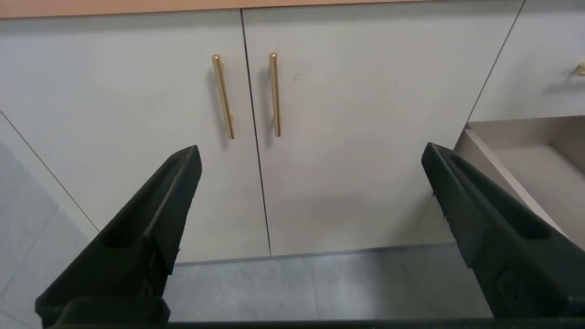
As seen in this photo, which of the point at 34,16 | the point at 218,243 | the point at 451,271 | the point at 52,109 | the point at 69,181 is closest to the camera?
the point at 34,16

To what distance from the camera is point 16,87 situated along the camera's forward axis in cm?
43.4

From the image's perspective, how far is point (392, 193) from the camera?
702mm

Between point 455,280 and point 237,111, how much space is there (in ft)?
2.777

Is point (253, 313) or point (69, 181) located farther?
point (253, 313)

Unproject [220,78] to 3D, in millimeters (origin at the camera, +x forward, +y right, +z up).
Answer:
(426, -99, 127)

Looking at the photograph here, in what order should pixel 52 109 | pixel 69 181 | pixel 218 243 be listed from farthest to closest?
pixel 218 243 > pixel 69 181 > pixel 52 109

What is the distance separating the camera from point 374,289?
2.882 ft

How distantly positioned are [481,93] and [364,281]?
2.006ft

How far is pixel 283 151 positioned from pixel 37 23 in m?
0.395

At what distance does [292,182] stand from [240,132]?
0.171 metres

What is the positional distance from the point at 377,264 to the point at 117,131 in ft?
2.620

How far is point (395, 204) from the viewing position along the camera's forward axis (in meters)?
0.736

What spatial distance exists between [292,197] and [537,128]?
61.6cm

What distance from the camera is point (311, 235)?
792 mm

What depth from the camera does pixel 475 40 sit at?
45.5 cm

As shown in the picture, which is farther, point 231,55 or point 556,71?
point 556,71

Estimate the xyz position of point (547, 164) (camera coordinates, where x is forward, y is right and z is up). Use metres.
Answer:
(0.715, 0.626, 0.008)

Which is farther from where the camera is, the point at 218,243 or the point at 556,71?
the point at 218,243

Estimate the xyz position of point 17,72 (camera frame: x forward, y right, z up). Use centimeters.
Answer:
(42.0, -38.5, 13.4)

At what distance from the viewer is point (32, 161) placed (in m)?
0.534

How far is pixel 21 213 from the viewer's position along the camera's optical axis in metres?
0.535

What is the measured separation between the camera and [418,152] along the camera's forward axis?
614 millimetres
